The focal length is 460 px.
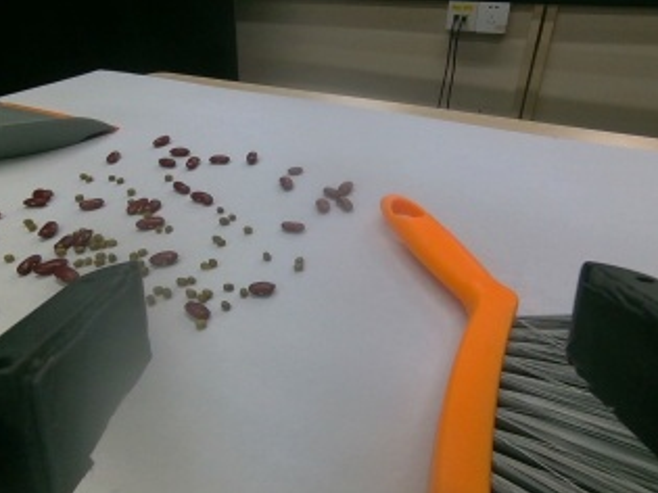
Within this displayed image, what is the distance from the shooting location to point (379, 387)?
0.562ft

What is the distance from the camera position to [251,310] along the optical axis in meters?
0.208

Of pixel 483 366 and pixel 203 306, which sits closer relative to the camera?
pixel 483 366

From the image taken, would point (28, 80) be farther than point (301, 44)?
No

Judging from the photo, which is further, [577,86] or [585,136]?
[577,86]

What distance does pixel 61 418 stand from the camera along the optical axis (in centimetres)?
6.2

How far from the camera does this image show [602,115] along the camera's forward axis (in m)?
1.312

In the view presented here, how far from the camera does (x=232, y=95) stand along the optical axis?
0.512 m

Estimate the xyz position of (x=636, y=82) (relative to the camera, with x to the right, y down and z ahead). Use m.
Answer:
(0.827, -0.442, 1.238)

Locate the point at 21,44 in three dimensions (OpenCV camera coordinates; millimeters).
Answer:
(-772, -507, 1112)

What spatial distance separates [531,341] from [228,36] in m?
1.506

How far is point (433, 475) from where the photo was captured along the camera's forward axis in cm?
13.9

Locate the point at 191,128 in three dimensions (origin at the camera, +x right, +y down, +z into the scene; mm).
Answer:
(-129, -111, 422)

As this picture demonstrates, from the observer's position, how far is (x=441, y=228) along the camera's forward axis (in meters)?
0.241

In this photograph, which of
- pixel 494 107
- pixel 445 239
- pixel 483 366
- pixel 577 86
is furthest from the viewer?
pixel 494 107

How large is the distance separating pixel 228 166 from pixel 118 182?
3.17 inches

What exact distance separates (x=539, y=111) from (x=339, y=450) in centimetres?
146.8

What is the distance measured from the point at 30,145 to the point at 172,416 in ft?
1.034

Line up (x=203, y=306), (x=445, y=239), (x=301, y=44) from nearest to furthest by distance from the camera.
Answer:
(x=203, y=306) < (x=445, y=239) < (x=301, y=44)

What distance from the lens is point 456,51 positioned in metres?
1.384

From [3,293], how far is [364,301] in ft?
0.584

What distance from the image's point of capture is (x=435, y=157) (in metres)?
0.356

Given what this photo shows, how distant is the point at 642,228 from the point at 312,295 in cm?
19.8
